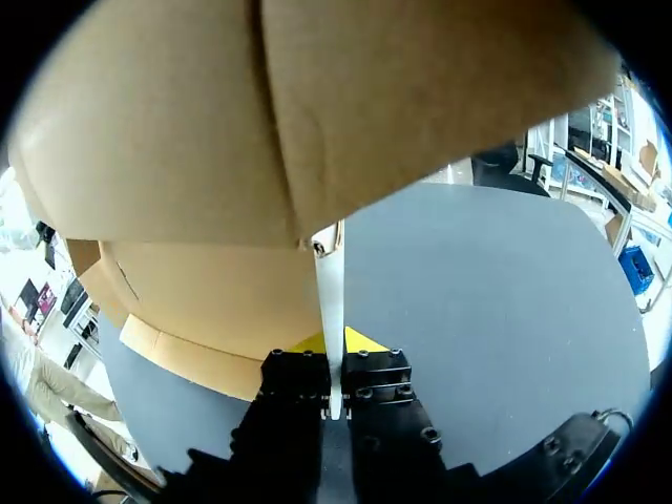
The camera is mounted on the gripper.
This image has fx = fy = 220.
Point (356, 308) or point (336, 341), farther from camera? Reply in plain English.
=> The more distant is point (356, 308).
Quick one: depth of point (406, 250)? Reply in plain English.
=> I'd estimate 29.8 centimetres.
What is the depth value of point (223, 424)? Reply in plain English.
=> Roughly 14.4 centimetres.
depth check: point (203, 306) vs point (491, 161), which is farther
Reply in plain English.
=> Point (491, 161) lies farther out.
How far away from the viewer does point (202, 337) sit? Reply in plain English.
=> Roughly 16.3 centimetres.
